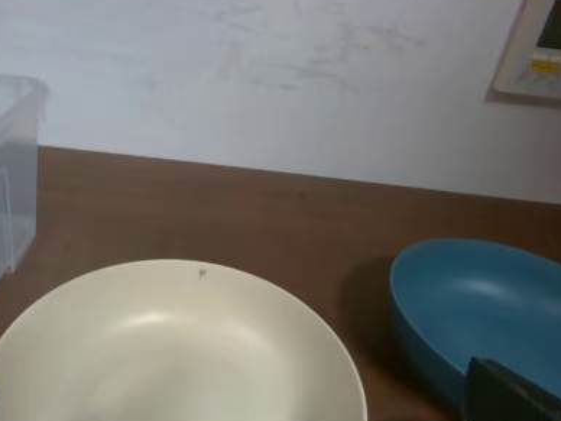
Operator: Along the approach direction, how far is the blue bowl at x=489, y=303 past the fingertips? Reply in plain English.
Robot: Along where the gripper points, the separation between its tips and the blue bowl is 272 mm.
Operator: Checking alignment with the blue bowl: does the arm go left or right? Reply in plain English.
Robot: Horizontally, the blue bowl is offset from the gripper to the right.
